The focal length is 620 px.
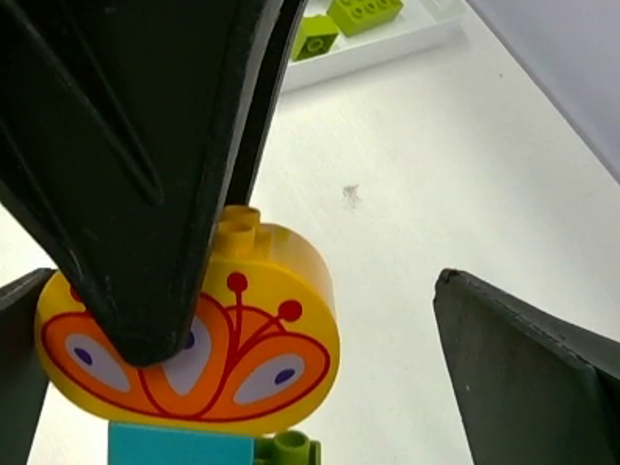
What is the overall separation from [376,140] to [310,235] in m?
0.112

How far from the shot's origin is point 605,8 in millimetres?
558

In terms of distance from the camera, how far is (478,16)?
2.039 feet

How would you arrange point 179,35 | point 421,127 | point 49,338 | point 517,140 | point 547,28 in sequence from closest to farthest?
1. point 179,35
2. point 49,338
3. point 421,127
4. point 517,140
5. point 547,28

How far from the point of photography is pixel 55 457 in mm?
317

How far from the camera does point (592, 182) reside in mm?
567

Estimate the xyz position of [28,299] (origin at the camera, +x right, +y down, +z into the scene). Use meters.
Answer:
(-0.059, 0.014, 0.125)

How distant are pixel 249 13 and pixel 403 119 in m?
0.447

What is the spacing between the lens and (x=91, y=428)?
330 mm

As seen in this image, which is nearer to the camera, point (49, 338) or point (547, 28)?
point (49, 338)

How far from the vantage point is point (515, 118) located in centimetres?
57.0

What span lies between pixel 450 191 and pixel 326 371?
0.394 metres

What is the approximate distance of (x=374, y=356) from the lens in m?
0.412

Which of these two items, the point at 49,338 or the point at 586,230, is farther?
the point at 586,230

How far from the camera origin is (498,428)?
0.389 ft

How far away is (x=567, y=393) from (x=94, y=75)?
84 millimetres

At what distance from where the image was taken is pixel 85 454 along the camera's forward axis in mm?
323

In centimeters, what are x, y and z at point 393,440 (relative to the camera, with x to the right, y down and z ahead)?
(5.0, 12.7, 39.1)

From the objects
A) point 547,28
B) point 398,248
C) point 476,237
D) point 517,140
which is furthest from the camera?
point 547,28

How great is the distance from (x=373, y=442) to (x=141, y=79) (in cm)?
33.4

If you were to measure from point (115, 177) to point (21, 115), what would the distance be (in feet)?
0.060

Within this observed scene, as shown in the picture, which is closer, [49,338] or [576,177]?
[49,338]

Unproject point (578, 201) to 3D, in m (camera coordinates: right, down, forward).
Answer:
(0.228, -0.028, 0.549)
